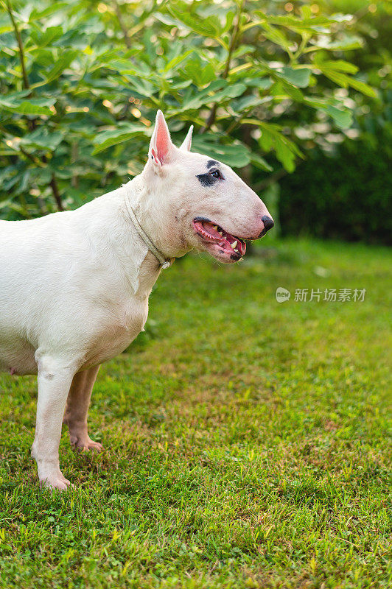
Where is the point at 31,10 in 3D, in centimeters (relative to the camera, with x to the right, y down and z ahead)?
(-99, -171, 331)

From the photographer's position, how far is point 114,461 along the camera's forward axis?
9.19 ft

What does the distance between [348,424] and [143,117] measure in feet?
7.73

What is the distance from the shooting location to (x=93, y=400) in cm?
355

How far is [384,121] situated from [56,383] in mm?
4137

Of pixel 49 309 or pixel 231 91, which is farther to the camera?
pixel 231 91

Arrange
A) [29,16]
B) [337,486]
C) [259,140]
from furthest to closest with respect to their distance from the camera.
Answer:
[259,140]
[29,16]
[337,486]

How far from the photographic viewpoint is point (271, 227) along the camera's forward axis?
2.32 m

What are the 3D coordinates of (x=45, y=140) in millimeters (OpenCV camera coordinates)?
(-883, -905, 3219)

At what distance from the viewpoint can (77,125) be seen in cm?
355

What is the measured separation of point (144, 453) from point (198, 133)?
2034mm

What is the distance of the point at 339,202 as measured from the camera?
10.3 meters

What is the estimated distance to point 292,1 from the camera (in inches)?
250

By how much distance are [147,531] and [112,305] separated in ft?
3.10

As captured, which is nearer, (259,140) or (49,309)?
(49,309)

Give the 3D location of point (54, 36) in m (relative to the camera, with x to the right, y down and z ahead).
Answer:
(-0.81, -1.48, 3.15)

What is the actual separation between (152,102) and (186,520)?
2374 mm

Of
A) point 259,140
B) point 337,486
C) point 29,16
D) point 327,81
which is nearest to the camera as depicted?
point 337,486

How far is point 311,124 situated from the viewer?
5.48 meters

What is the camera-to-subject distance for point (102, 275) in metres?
2.36

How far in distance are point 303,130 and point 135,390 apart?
3.19 meters

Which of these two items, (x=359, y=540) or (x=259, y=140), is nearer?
(x=359, y=540)

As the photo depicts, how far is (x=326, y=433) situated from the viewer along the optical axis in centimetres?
323
